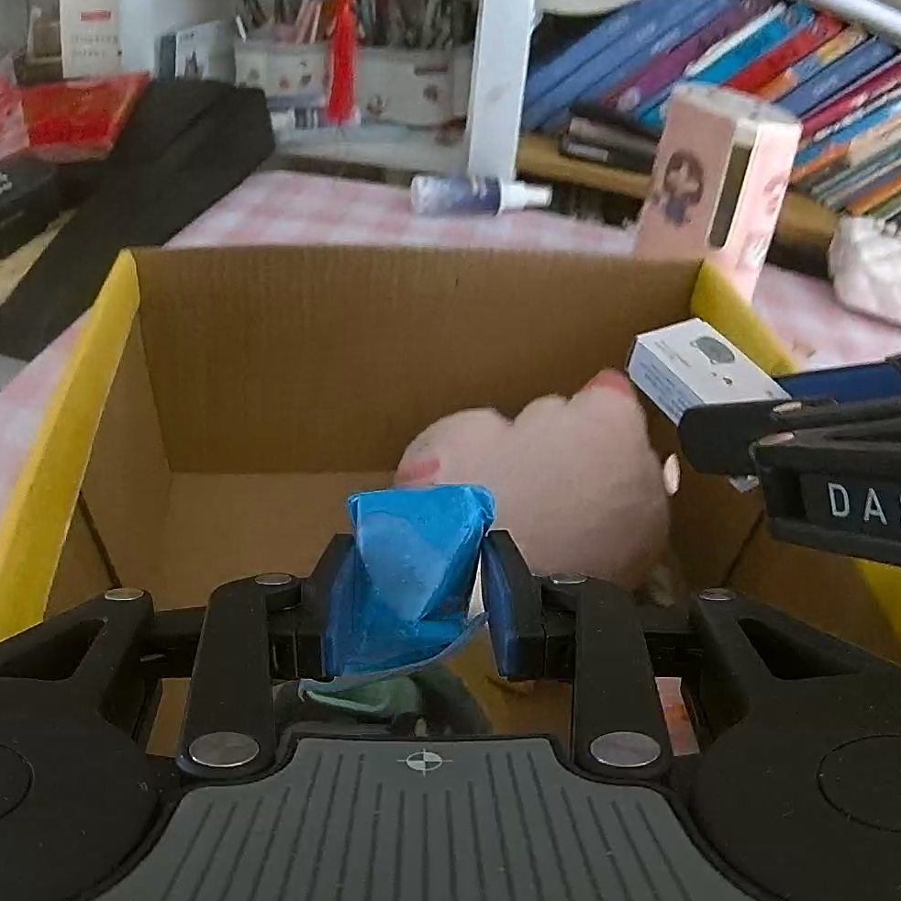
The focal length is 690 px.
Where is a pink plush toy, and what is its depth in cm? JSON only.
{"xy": [554, 475], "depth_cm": 23.5}
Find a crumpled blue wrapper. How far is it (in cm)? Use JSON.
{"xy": [417, 567], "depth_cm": 12.8}
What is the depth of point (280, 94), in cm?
71.2
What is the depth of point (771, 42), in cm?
51.1
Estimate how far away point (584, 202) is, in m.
0.585
